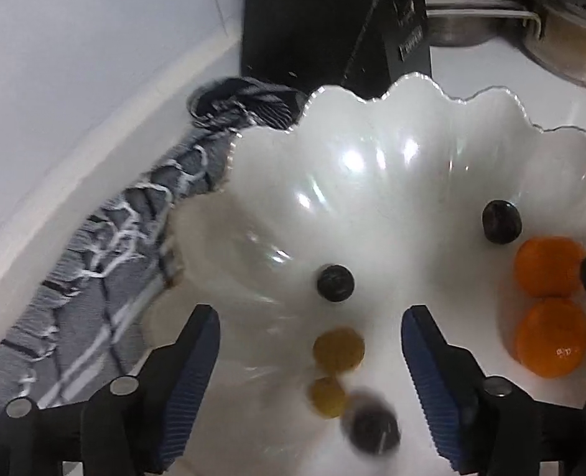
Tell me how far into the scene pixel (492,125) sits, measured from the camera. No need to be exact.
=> 9 in.
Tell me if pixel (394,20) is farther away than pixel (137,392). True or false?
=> True.
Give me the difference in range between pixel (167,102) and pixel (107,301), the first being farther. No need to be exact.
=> 2 in.
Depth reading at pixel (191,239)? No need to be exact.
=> 8 in.
